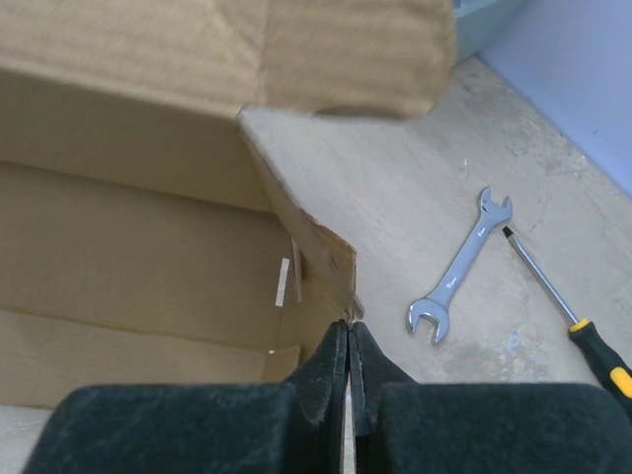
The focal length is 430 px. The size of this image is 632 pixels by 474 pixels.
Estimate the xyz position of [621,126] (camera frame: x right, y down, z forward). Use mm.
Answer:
(338, -122, 444)

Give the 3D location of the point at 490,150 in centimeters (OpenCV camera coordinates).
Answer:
(17.6, -8.7, 41.9)

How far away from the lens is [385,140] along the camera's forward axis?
389mm

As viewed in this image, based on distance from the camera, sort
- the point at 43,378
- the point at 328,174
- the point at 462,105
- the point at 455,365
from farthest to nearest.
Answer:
the point at 462,105 > the point at 328,174 > the point at 455,365 > the point at 43,378

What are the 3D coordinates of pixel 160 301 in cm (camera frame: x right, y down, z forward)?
(-8.5, 3.6, 24.4)

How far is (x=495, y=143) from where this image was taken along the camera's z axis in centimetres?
42.6

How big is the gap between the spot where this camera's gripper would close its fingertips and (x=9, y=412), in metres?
0.200

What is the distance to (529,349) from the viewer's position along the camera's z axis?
0.324 m

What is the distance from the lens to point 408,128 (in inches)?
15.86

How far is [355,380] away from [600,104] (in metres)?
0.505

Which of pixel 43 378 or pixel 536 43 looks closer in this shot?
pixel 43 378

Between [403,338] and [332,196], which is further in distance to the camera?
[332,196]

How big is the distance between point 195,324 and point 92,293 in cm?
5.6

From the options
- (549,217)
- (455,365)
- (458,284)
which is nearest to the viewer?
(455,365)

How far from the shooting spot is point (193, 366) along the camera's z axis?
0.249 meters

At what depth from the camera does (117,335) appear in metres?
0.249

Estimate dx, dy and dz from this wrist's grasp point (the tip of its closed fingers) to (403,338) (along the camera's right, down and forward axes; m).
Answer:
(0.052, 0.045, 0.156)

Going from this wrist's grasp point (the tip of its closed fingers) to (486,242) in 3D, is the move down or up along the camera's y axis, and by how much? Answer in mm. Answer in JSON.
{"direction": "up", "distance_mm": 23}

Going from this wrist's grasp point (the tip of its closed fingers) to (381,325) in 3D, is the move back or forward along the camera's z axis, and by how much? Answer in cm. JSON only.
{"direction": "forward", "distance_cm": 15.7}

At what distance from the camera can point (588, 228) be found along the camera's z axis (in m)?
0.404

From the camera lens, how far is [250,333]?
24.7cm

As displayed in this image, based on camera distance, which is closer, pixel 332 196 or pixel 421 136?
pixel 332 196

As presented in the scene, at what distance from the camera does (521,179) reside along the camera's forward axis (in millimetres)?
412

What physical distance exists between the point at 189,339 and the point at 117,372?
41 millimetres

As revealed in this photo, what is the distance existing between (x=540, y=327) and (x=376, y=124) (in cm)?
22.7

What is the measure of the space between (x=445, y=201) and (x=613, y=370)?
0.618ft

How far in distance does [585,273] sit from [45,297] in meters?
0.417
